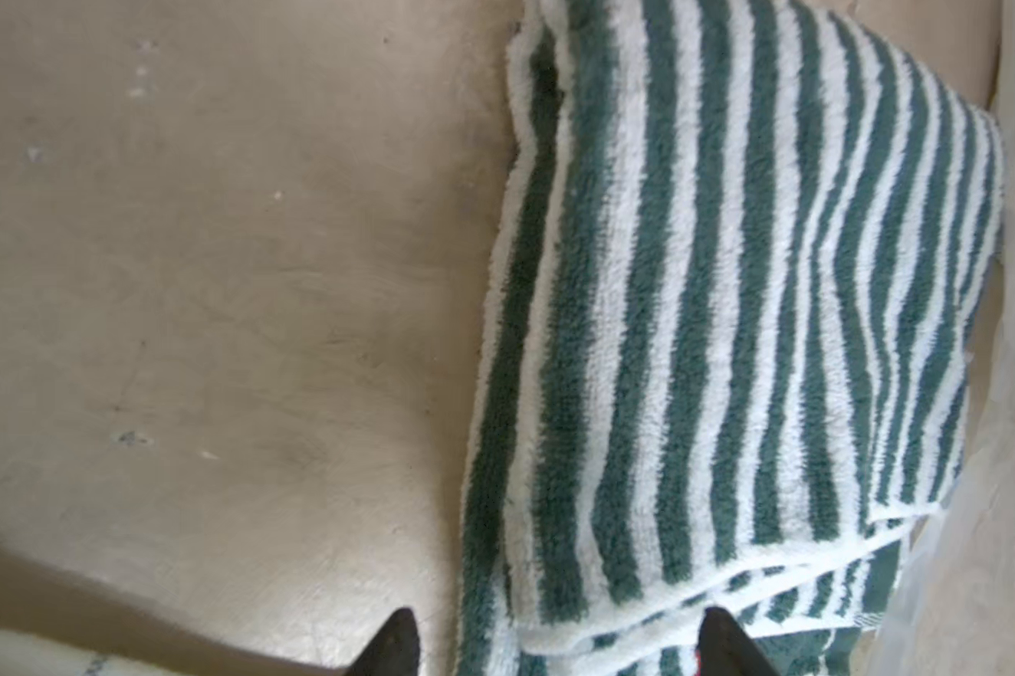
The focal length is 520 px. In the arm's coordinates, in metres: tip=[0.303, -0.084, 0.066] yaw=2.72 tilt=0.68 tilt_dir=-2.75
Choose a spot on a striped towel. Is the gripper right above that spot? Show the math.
Striped towel: pixel (743, 251)
Where the gripper would land: (528, 599)
Gap right in the picture ≈ 0.055 m
Gap up in the picture ≈ 0.073 m
Picture right, in the arm's axes = (cos(yaw), sin(yaw)) = (cos(2.72), sin(2.72)) = (-0.912, 0.409)
Picture up, in the arm's axes = (-sin(yaw), cos(yaw)) = (-0.409, -0.912)
Move = gap right × picture right + gap up × picture up = 0.055 × (-0.912, 0.409) + 0.073 × (-0.409, -0.912) = (-0.080, -0.044) m
New position = tip + move = (0.303, -0.084) + (-0.080, -0.044) = (0.223, -0.128) m
Distance to move = √((-0.080)² + (-0.044)²) = 0.091 m
Lined up (within 0.02 m)? 0.091 ≥ 0.02, so no
